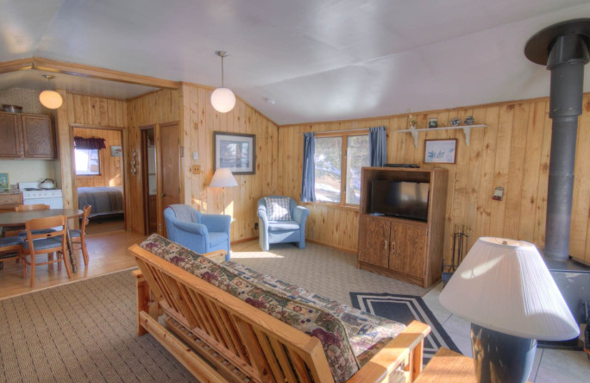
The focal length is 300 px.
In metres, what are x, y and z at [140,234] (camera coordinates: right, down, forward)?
(-2.96, 0.81, 5.74)

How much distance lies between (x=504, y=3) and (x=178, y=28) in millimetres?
2509

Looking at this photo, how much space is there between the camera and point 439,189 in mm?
3670

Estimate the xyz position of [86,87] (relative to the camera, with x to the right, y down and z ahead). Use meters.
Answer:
(-3.29, -1.64, 4.69)

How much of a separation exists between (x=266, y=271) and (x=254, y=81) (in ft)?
8.70

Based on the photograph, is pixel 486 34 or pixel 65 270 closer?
pixel 486 34

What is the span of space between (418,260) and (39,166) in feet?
20.9

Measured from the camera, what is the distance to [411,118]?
4012 millimetres

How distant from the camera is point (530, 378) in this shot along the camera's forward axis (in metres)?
2.19

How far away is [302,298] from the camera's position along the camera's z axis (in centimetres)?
209

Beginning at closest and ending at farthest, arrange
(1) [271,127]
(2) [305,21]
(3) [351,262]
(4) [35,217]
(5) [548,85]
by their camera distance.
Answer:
1. (2) [305,21]
2. (5) [548,85]
3. (4) [35,217]
4. (3) [351,262]
5. (1) [271,127]

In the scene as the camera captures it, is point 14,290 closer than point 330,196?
Yes

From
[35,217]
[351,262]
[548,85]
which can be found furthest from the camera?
[351,262]

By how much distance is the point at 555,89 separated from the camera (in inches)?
96.6

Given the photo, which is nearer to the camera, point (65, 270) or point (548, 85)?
point (548, 85)

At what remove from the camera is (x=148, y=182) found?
5640mm

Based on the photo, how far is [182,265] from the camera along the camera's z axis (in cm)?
185

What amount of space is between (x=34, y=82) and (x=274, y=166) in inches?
159

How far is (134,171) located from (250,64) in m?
3.54

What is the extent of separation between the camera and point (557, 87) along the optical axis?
7.95 ft

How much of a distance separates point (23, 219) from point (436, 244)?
4.84 metres

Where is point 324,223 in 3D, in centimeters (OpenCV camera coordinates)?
(51, 56, 534)

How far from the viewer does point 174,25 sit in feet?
8.38
